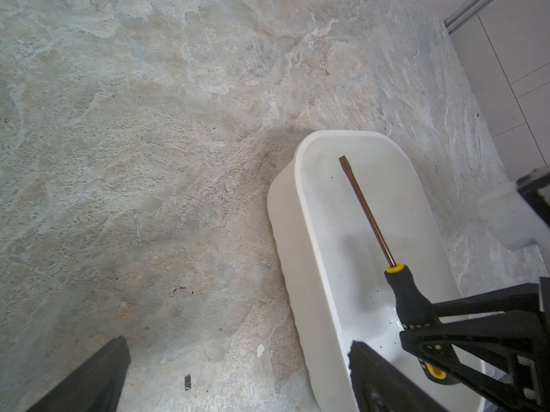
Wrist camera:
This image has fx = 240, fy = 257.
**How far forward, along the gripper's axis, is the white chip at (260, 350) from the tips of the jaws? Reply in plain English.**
Only counting the approach direction, the white chip at (260, 350) is forward of the fingertip plane by 6.5 cm.

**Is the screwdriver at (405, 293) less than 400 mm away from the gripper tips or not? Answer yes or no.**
Yes

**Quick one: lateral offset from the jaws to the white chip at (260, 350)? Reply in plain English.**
The lateral move that lines the hand up with the white chip at (260, 350) is 1.3 cm right.

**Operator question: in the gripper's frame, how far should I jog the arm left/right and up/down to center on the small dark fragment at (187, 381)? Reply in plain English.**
The in-plane displacement from the gripper axis to the small dark fragment at (187, 381) amounts to 4.3 cm left and 10.1 cm down.

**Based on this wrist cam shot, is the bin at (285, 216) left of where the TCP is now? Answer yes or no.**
No

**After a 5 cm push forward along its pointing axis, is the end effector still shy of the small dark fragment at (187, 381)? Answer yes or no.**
No

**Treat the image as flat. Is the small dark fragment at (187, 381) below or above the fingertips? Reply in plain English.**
The small dark fragment at (187, 381) appears below the fingertips in the image.

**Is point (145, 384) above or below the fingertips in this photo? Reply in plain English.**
In the photo, point (145, 384) is below the fingertips.

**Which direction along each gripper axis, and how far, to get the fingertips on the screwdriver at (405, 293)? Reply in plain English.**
The TCP reaches the screwdriver at (405, 293) after a tool-frame translation of 13.8 cm right, 6.9 cm down and 8.6 cm forward.

